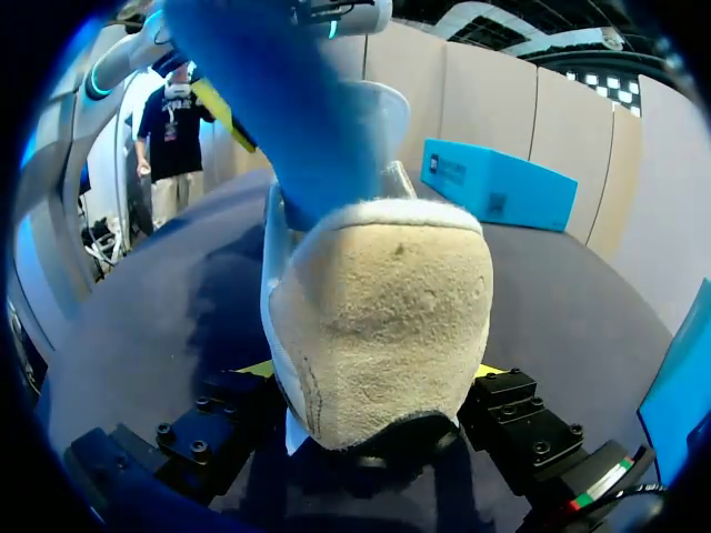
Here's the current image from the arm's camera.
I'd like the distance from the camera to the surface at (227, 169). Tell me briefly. About 1596 mm from the camera.
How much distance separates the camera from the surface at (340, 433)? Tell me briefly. Maybe 61 mm.
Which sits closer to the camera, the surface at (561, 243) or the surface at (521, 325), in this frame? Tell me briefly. The surface at (521, 325) is nearer the lens.
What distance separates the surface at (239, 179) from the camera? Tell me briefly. The camera is 659 mm from the surface at (239, 179).
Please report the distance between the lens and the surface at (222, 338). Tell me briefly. The depth is 150 mm.
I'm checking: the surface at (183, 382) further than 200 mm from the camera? no
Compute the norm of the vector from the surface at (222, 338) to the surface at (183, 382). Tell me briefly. roughly 50 mm
